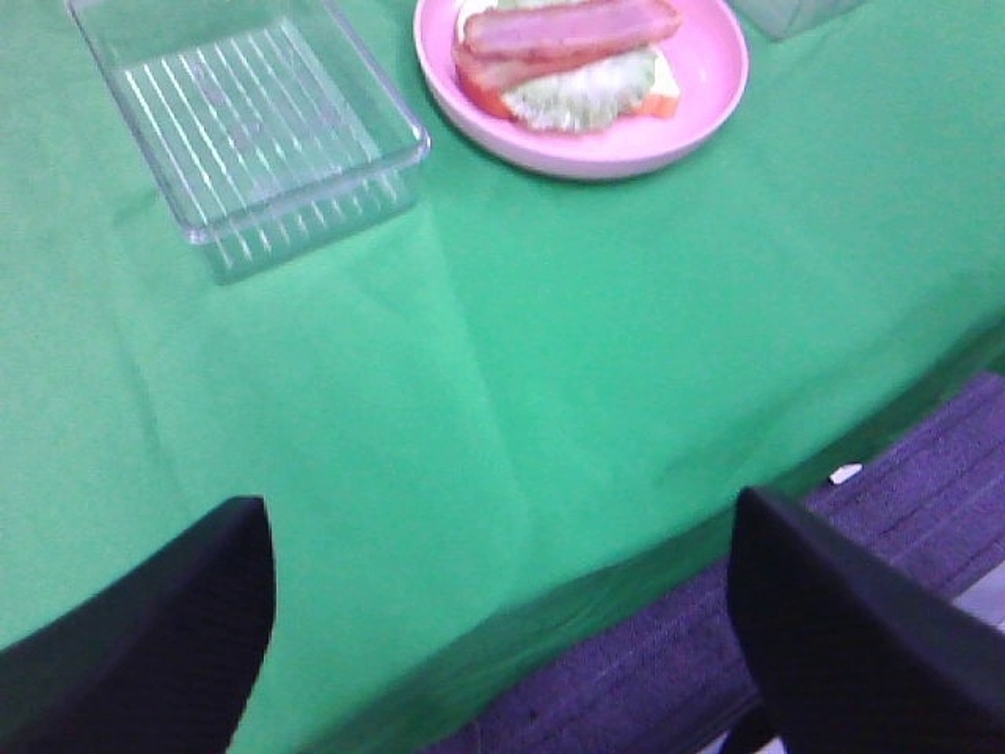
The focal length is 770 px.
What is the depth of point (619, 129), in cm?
48.5
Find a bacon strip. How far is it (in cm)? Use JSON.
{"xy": [591, 30], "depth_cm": 48.6}
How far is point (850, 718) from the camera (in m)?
0.087
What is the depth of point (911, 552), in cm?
110.6
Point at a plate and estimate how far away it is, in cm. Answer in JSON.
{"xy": [707, 54], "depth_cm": 51.4}
